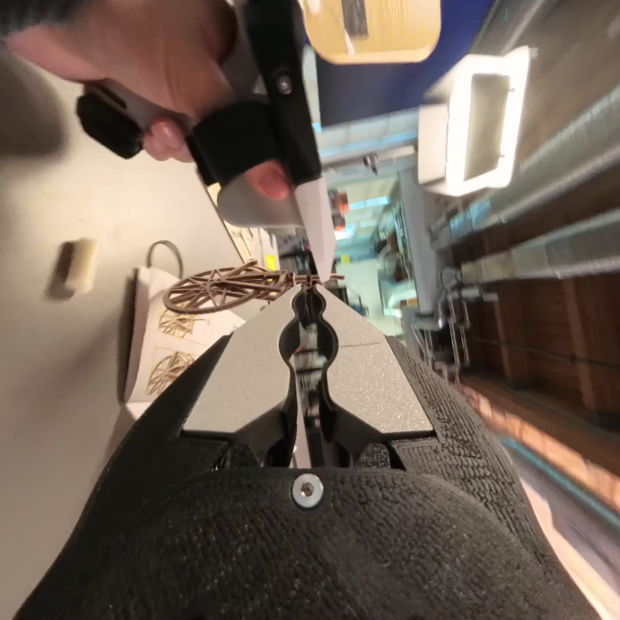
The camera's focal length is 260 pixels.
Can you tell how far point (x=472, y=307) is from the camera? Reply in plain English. From the viewpoint of this photo, point (x=472, y=307) is 4.6 m away.
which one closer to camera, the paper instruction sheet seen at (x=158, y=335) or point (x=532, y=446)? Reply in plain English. In the comparison between the paper instruction sheet seen at (x=158, y=335) and point (x=532, y=446), the closer to the camera is the paper instruction sheet seen at (x=158, y=335).
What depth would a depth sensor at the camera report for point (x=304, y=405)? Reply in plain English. From the viewpoint of this photo, point (x=304, y=405) is 4.7 m away.
